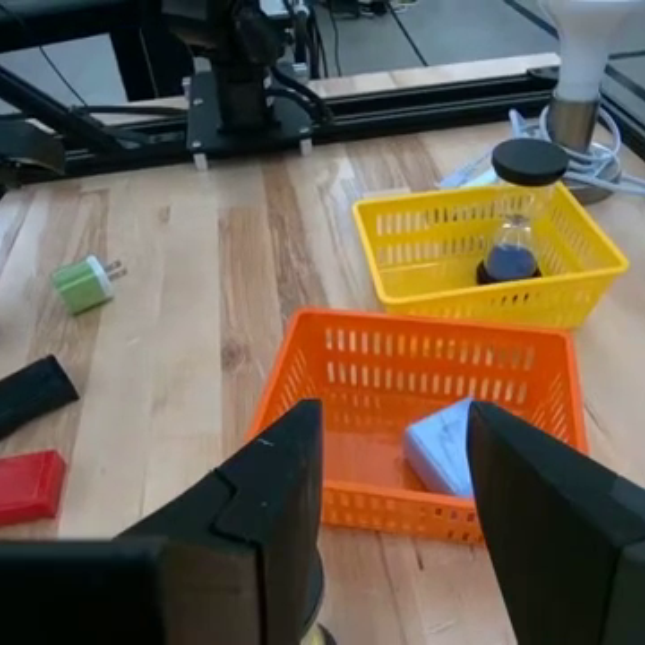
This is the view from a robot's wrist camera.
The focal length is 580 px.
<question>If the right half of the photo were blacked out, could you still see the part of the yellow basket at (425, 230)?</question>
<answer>no</answer>
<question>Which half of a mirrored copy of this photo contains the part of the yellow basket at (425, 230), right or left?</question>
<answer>left</answer>
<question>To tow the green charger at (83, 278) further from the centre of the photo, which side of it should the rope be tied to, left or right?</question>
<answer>left</answer>
